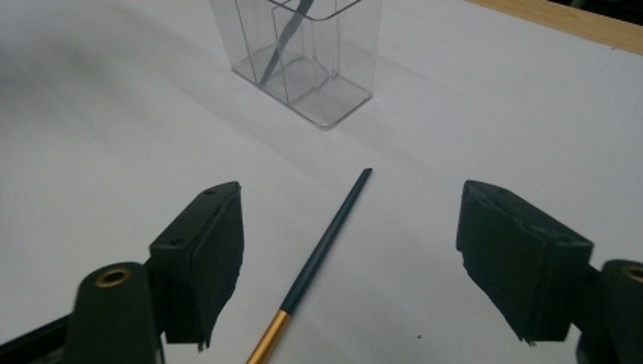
Query: What depth would a depth sensor at the camera report for pixel (572,188)? Answer in a sentence.
Result: Judging by eye, pixel (572,188) is 0.211 m from the camera.
Query: What depth would a depth sensor at the camera report for pixel (316,173)? Answer in a sentence.
Result: Judging by eye, pixel (316,173) is 0.228 m from the camera.
Query: What depth would a depth sensor at the camera report for pixel (502,270)? Answer in a sentence.
Result: Judging by eye, pixel (502,270) is 0.077 m from the camera.
Query: What depth would a depth sensor at the camera report for pixel (246,50)? Answer in a sentence.
Result: Judging by eye, pixel (246,50) is 0.261 m from the camera.
Query: What depth would a depth sensor at the camera report for pixel (146,17)? Answer in a sentence.
Result: Judging by eye, pixel (146,17) is 0.372 m from the camera.
Query: What depth would a depth sensor at the camera report for pixel (401,156)? Answer in a sentence.
Result: Judging by eye, pixel (401,156) is 0.233 m from the camera.
Query: Camera distance of pixel (237,161)? Answer in a sentence.
Result: Along the camera's viewing axis, pixel (237,161) is 0.238 m out.
Query: How far apart, point to point, are pixel (316,173) and pixel (237,161)? Answer in a sentence.
Result: The direct distance between pixel (316,173) and pixel (237,161) works out to 0.058 m.
